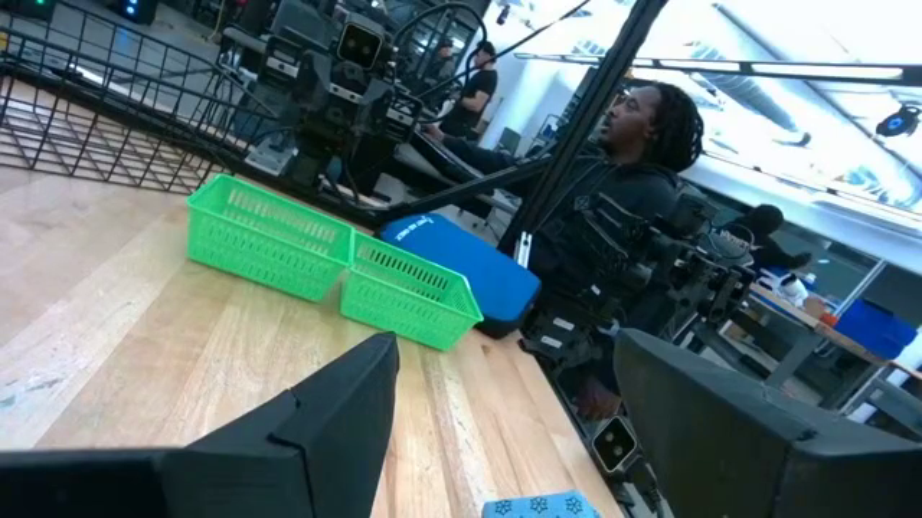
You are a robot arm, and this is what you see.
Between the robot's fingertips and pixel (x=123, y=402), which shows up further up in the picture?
the robot's fingertips
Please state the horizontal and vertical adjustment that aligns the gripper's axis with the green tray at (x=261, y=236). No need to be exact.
20 cm to the left; 7 cm down
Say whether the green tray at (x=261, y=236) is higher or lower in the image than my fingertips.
higher
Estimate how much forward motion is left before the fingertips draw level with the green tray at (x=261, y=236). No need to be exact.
31 cm
